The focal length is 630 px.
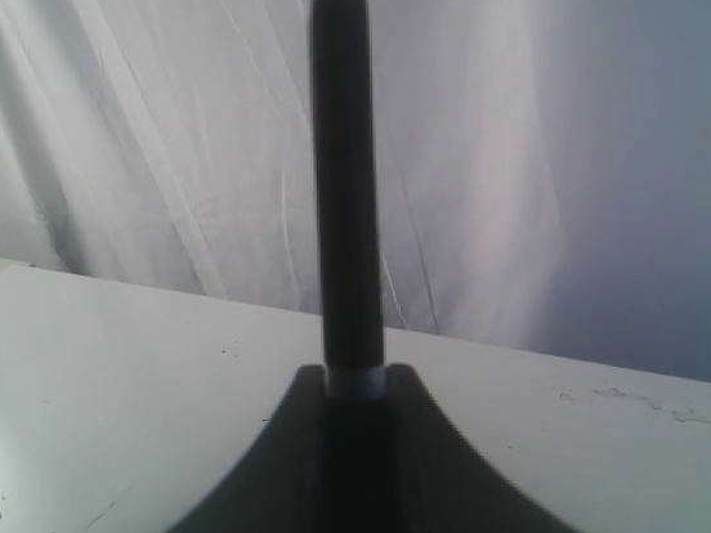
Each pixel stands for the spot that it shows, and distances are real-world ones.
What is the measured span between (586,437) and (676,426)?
0.05 meters

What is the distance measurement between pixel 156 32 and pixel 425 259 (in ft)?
1.37

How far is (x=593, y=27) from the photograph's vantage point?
419 mm

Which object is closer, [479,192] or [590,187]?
[590,187]

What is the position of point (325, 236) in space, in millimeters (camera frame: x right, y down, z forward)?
(-5, -5, 95)

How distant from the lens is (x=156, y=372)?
2.125 ft

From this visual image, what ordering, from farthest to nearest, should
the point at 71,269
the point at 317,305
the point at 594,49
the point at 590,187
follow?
the point at 71,269
the point at 317,305
the point at 590,187
the point at 594,49

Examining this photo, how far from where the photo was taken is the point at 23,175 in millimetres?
1233

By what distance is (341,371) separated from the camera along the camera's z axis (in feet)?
0.32

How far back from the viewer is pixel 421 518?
71 mm

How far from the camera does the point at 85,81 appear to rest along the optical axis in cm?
90.0

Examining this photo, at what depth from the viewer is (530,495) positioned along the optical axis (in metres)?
0.39

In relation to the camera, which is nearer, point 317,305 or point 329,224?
point 329,224

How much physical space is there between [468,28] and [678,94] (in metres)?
0.16

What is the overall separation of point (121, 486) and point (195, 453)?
0.06 m

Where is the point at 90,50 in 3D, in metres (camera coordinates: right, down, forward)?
(-0.357, -0.291, 0.848)

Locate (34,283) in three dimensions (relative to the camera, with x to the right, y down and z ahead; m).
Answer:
(-0.518, 0.028, 1.023)

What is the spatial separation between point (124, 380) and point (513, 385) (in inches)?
15.61

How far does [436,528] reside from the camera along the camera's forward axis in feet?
0.23

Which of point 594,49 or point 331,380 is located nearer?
point 331,380

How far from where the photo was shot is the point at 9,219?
141.5 centimetres

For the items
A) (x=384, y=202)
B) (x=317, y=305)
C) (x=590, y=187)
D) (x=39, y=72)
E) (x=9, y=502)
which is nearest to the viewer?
(x=590, y=187)

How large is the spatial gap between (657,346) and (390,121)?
29.1cm
